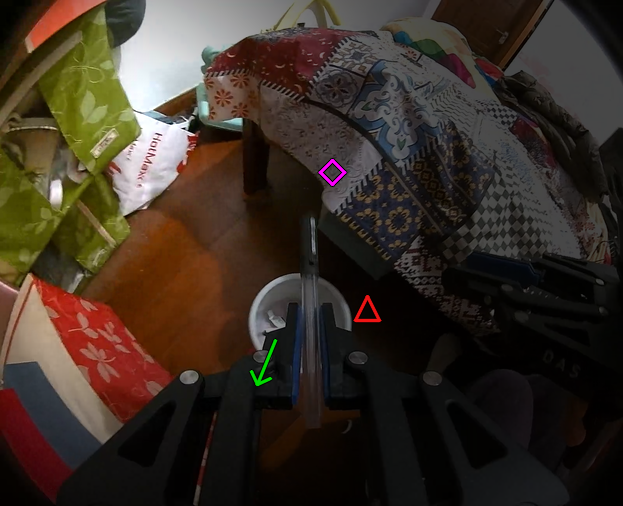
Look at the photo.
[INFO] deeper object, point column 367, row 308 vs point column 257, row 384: Point column 367, row 308.
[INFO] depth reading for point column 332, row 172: 31.3 centimeters.
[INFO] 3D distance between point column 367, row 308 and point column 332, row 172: 44.8 centimeters.
